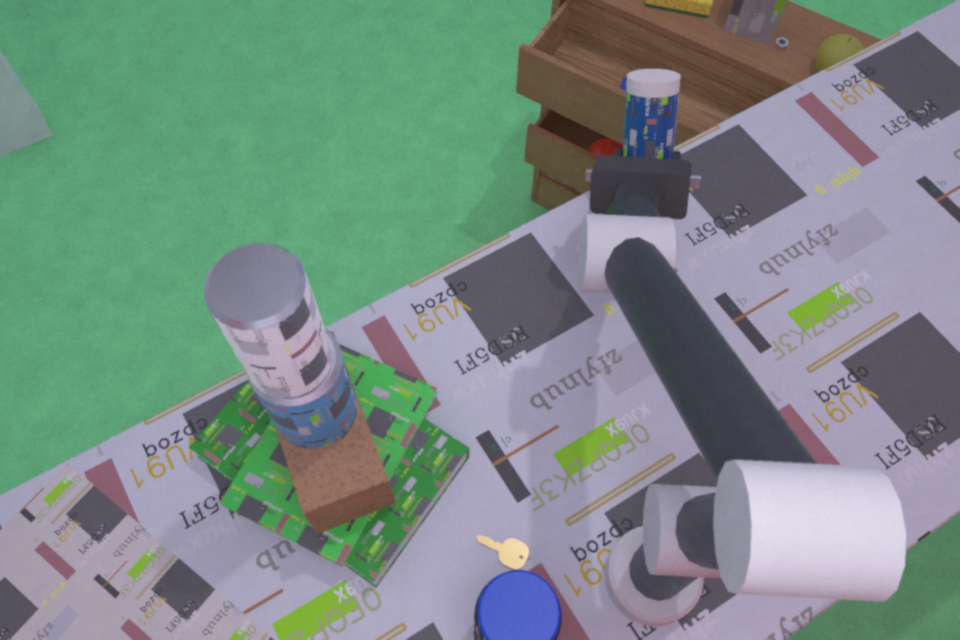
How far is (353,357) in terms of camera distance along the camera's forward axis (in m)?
0.850

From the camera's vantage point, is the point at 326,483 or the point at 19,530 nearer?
the point at 326,483

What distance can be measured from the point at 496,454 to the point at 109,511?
38.6 cm

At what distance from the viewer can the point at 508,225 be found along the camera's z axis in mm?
1976

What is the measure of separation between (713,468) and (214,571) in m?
0.526

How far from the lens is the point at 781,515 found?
1.283 ft

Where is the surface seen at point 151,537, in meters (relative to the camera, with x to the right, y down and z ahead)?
(-0.319, 0.211, 0.805)

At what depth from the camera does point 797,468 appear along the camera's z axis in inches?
16.29

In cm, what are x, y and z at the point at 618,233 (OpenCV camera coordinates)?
(11.3, -7.1, 67.8)

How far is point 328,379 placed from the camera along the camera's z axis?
638mm

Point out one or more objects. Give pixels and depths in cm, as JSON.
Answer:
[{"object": "can", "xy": [269, 318], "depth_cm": 52.5}]

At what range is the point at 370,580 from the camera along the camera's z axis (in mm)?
759

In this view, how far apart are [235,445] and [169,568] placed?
5.08 inches

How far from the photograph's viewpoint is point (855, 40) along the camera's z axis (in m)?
1.286

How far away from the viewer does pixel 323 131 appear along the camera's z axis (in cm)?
210.1

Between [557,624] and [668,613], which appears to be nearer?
[557,624]

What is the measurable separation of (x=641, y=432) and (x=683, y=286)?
0.290 m

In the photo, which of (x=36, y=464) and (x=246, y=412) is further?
(x=36, y=464)
